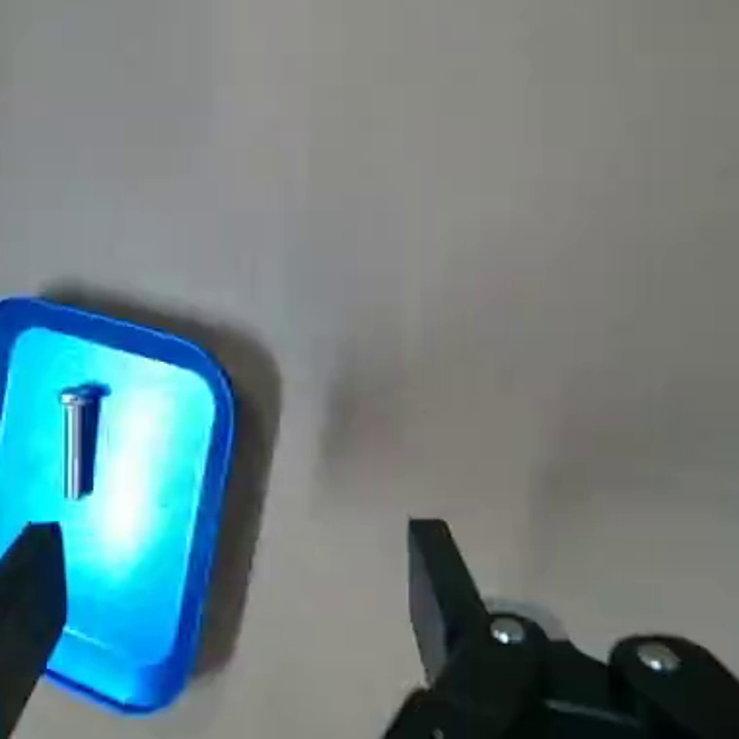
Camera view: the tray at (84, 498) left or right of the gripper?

The side of the gripper that the tray is on is the left.

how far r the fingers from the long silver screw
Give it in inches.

The gap between the jaw tips and the long silver screw is about 3.1 in.

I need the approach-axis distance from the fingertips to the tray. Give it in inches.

The tray lies ahead of the gripper tips, along the gripper axis, by 2.6 in.

